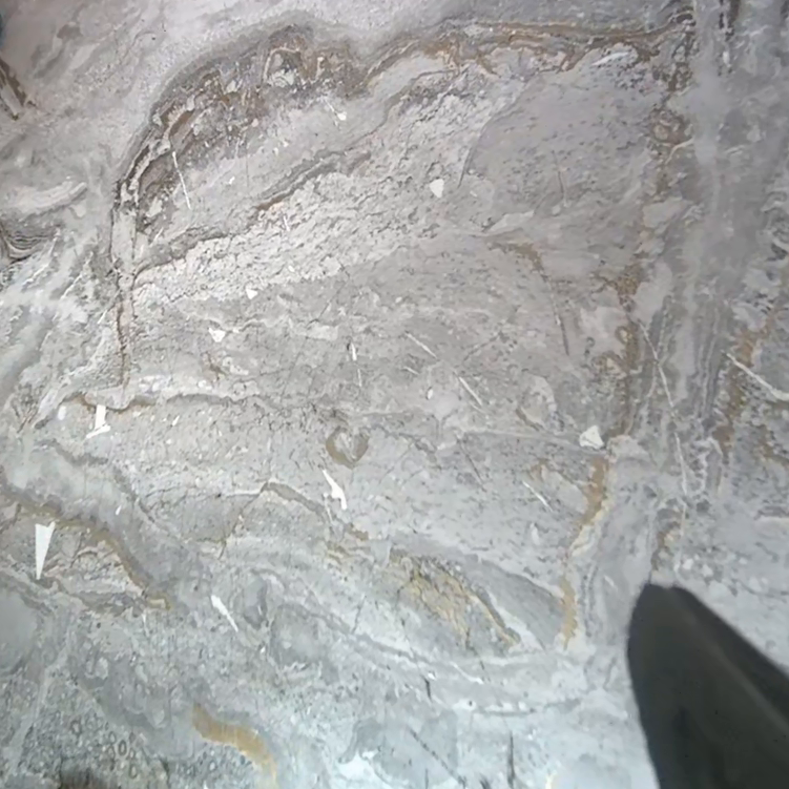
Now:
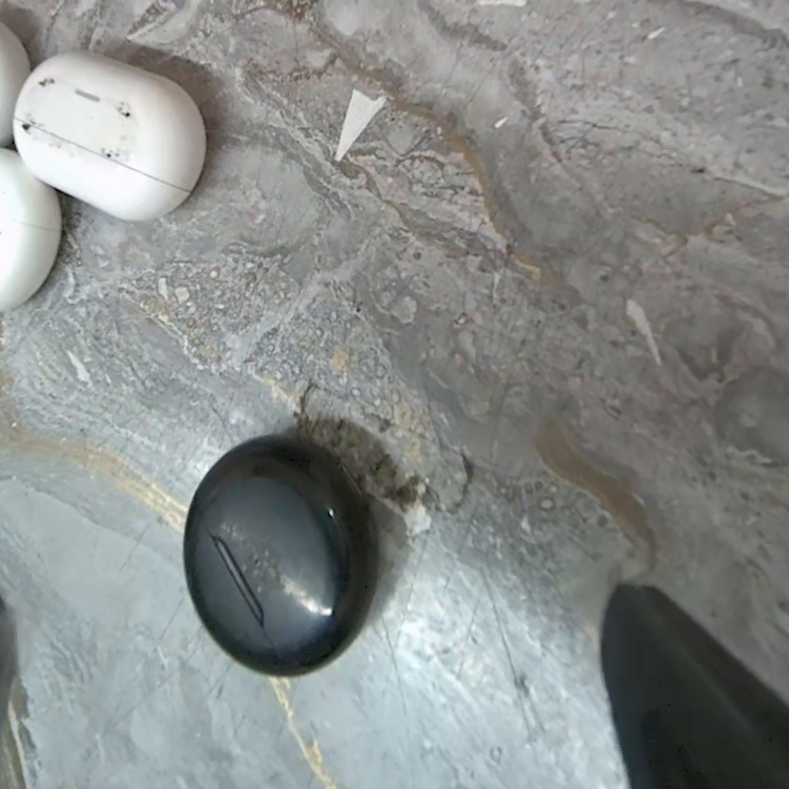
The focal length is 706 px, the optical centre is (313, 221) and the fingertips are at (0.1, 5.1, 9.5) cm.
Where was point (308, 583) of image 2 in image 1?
out of view
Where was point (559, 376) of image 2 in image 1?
[193, 668]
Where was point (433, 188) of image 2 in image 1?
[95, 572]
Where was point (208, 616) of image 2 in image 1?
out of view
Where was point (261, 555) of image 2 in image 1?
out of view
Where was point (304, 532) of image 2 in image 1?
out of view
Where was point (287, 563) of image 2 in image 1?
out of view
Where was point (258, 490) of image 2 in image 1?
out of view
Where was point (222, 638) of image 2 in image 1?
out of view
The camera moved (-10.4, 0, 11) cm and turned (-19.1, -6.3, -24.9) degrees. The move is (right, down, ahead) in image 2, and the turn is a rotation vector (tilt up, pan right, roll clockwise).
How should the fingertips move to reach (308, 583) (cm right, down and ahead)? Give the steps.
Match in image 1: out of view, so can't triangulate
Estimated depth ≈ 15.6 cm
Right of the camera ≈ -0.1 cm
Down from the camera ≈ 7.5 cm
Offset = (right, down, depth) - fingertips = (-0.1, 7.5, 15.6) - (0.1, 5.1, 9.5) = (-0.2, 2.4, 6.1) cm
Between the fingers? no
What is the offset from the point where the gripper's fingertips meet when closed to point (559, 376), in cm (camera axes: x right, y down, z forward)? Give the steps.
Match in image 1: (193, 668)
Lens distortion: small
Without the rotation = (193, 668) rotated by (19.1, 6.3, 24.9) degrees = (174, 327)
Shift in x = 174 - 559 = -385 px
Pixels from centre = 174 - 313 = -139 px
Depth = (focal length · move right - pixels from centre · move ahead) / shift = (706 · (-10.4) - (-139) · 11) / (-385) = (-7342.4 - (-1529)) / (-385) = -5813.4 / (-385) = 15.1 cm
Right of the camera ≈ 5.3 cm
Down from the camera ≈ 3.1 cm
Offset = (right, down, depth) - fingertips = (5.3, 3.1, 15.1) - (0.1, 5.1, 9.5) = (5.2, -2.0, 5.6) cm
Between the fingers? no
